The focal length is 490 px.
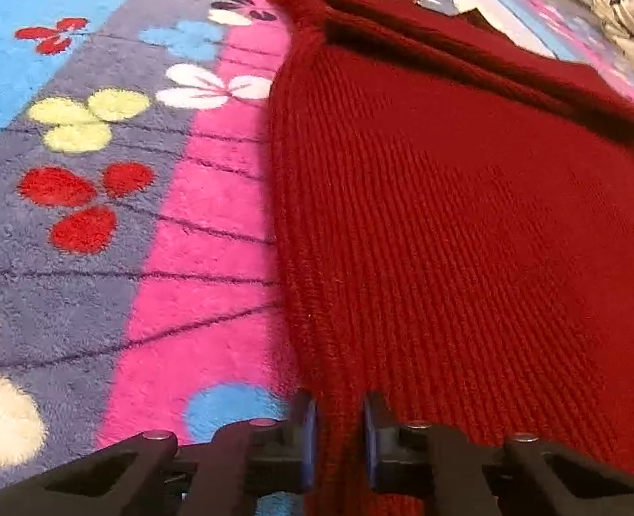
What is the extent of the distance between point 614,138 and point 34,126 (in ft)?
1.66

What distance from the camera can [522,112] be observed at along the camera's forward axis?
0.39 meters

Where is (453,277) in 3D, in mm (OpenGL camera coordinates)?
(62, -9, -216)

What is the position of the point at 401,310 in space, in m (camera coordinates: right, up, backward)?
(0.035, -0.021, -0.196)

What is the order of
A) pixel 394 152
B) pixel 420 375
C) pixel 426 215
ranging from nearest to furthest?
pixel 420 375 → pixel 426 215 → pixel 394 152

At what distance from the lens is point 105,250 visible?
7.19 inches

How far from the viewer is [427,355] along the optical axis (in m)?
0.18

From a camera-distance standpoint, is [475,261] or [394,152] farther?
[394,152]

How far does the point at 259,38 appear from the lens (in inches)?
14.50

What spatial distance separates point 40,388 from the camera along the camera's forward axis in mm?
137

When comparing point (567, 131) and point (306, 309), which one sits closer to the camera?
point (306, 309)

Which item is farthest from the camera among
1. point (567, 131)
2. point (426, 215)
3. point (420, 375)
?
point (567, 131)

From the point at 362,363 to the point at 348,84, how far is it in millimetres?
219

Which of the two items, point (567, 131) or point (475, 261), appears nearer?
point (475, 261)

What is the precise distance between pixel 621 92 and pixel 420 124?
80.1 centimetres

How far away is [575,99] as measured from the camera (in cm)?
40.9

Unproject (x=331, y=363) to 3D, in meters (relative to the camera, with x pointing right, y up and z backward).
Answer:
(0.005, -0.036, -0.164)

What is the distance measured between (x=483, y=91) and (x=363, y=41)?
0.11m

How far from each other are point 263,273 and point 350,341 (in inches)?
1.92

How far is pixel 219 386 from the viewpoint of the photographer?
162 mm

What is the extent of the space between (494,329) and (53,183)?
0.681ft

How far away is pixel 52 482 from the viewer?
2.75 inches

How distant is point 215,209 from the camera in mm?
217
